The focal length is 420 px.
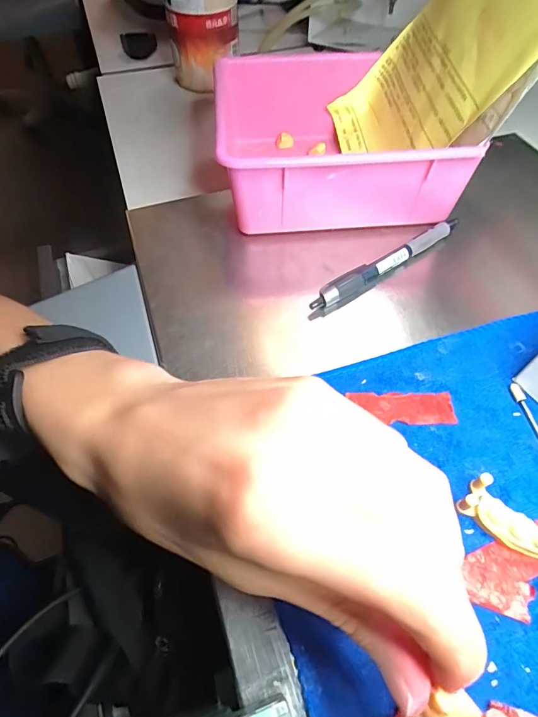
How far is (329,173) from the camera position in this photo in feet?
0.881

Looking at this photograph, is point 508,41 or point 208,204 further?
point 208,204

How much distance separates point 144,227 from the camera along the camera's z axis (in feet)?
1.083

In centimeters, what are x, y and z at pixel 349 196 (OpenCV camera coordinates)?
(5.6, -11.2, 28.9)

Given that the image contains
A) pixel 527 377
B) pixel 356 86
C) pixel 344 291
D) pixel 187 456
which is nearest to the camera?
pixel 187 456

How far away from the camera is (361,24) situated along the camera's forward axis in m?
0.502

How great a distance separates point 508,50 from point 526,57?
0.018m

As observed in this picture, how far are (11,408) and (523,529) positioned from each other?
0.235 m

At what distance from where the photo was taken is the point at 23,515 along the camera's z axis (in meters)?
0.333

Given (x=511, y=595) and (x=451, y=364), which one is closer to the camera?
(x=511, y=595)

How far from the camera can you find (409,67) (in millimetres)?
320

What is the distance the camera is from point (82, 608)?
0.278 m

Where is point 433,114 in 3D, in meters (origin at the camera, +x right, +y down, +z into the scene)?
(0.112, -0.166, 0.284)

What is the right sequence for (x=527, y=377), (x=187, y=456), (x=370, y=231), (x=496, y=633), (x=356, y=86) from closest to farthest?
1. (x=187, y=456)
2. (x=496, y=633)
3. (x=527, y=377)
4. (x=370, y=231)
5. (x=356, y=86)

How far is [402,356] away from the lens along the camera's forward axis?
25.3 cm

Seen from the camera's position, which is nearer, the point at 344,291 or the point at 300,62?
the point at 344,291

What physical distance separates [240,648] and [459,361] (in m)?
0.191

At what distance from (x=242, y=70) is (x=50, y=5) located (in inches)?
20.58

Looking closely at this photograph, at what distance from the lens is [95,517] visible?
10.71 inches

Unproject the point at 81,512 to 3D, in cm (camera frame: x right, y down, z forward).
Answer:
(-12.1, 9.9, 26.9)

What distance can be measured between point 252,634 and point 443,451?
0.424 ft

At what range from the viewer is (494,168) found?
436 mm

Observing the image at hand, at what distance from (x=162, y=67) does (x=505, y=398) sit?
19.46 inches
